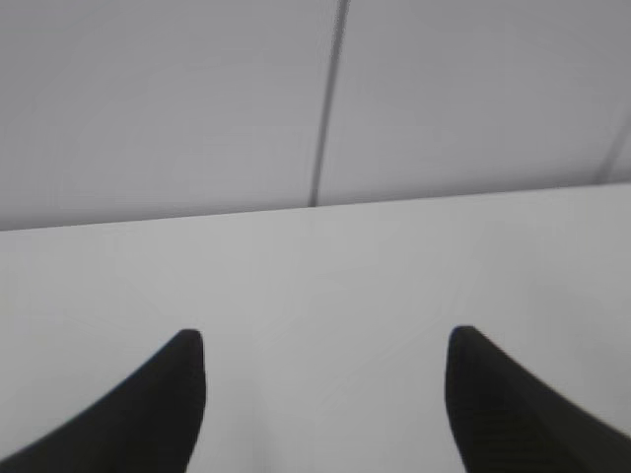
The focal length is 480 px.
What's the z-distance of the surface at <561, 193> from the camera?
53.7 centimetres.
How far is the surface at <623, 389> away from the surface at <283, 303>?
23.7 centimetres.
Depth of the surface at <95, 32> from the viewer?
36.6 centimetres.
